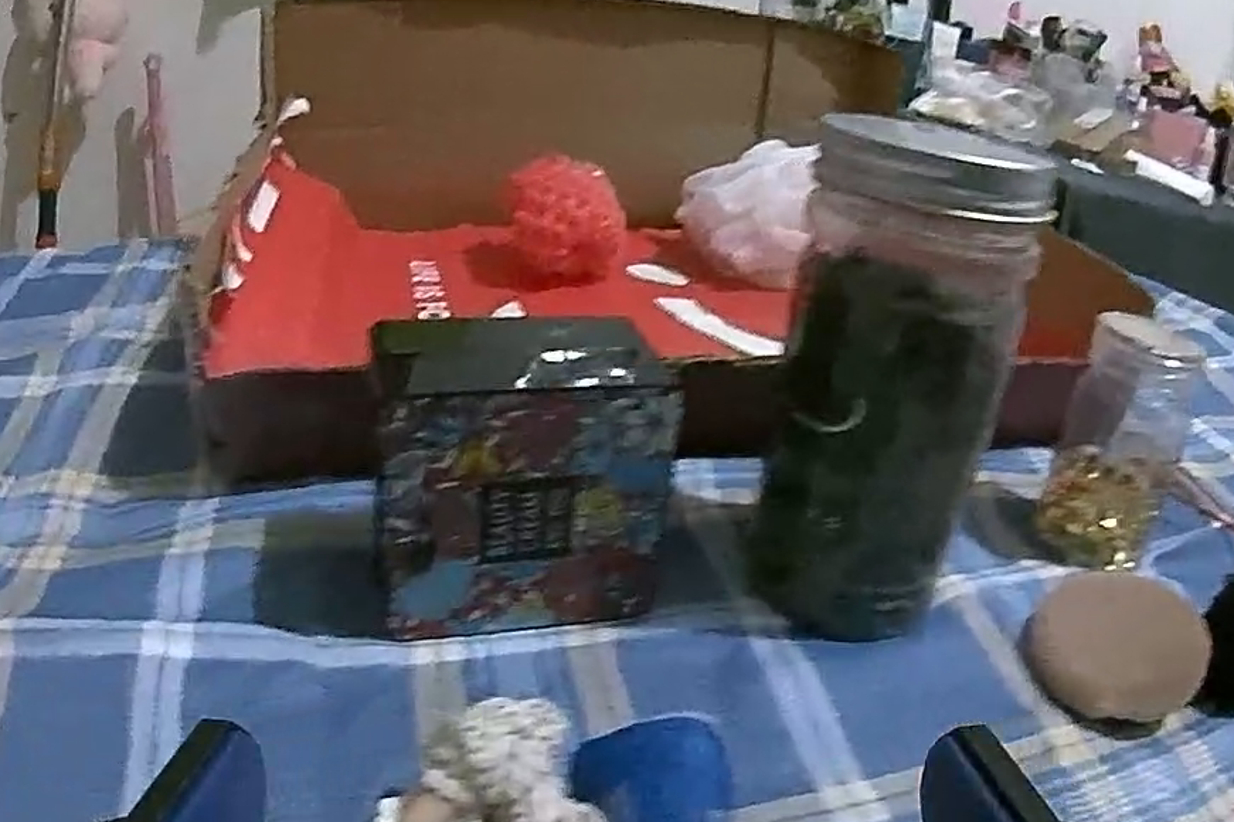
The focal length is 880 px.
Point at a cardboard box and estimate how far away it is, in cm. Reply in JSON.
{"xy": [354, 192], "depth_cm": 45.1}
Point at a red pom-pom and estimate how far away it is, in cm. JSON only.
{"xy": [567, 224], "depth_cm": 37.7}
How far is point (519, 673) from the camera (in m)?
0.202
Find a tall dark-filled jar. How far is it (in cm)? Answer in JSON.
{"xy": [921, 262], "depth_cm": 17.1}
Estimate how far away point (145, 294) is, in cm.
37.5
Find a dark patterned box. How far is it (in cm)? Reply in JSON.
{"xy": [520, 435], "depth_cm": 18.5}
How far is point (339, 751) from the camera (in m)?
0.175
